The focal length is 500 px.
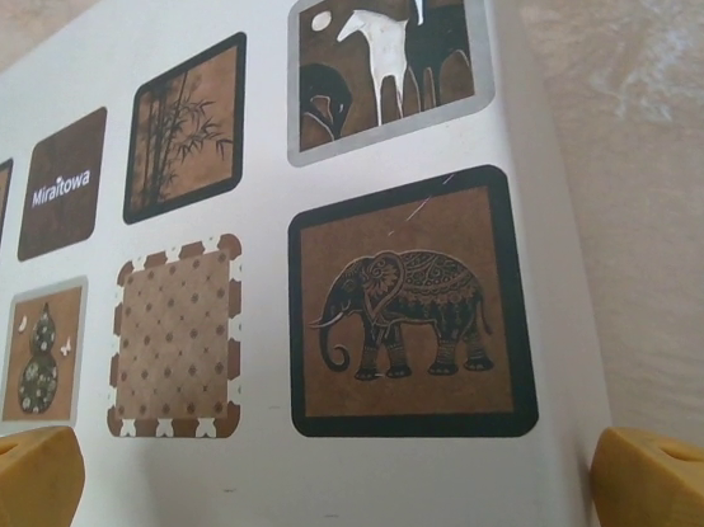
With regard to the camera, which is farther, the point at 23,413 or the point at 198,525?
the point at 23,413

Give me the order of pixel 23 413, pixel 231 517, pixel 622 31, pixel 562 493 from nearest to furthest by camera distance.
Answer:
pixel 562 493
pixel 231 517
pixel 23 413
pixel 622 31

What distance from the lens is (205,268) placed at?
4.24 inches

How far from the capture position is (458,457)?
0.076m

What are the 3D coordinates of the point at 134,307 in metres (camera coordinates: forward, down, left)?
(0.116, 0.011, 0.052)

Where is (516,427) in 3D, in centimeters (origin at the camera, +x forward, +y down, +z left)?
(7.3, 2.4, -2.4)

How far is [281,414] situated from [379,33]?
76 millimetres

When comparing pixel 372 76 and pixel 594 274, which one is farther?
pixel 594 274

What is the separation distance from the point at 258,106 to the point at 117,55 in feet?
0.207

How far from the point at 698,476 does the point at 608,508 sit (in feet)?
0.068

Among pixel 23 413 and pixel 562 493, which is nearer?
pixel 562 493

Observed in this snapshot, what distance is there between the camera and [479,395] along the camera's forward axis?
3.01 inches

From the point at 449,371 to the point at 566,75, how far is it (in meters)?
0.123

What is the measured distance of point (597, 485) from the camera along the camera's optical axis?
93 millimetres

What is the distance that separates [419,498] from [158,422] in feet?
0.194

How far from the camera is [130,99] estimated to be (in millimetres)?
135

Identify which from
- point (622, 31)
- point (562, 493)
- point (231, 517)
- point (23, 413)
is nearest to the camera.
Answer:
point (562, 493)

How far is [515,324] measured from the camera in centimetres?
7.6

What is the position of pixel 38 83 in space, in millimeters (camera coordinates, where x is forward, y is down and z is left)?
(163, -61, 105)

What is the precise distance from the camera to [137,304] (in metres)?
0.116

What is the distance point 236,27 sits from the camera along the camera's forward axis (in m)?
0.119

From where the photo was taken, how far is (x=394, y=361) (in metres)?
0.084
